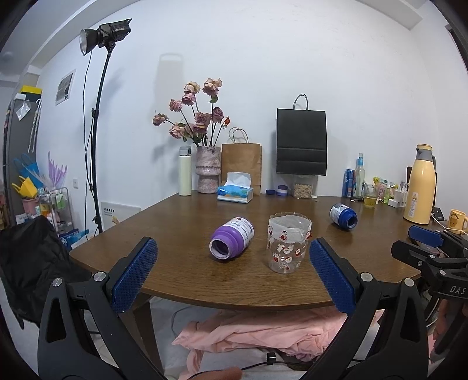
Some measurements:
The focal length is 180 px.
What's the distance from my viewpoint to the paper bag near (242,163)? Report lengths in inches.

35.9 inches

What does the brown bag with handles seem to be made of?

It seems to be made of paper.

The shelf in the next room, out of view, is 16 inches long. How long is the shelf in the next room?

16 inches

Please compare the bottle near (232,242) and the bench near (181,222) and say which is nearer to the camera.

the bottle

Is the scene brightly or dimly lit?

Brightly lit

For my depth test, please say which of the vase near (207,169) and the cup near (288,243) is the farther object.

the vase

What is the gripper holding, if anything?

Nothing

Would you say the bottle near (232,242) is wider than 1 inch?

yes

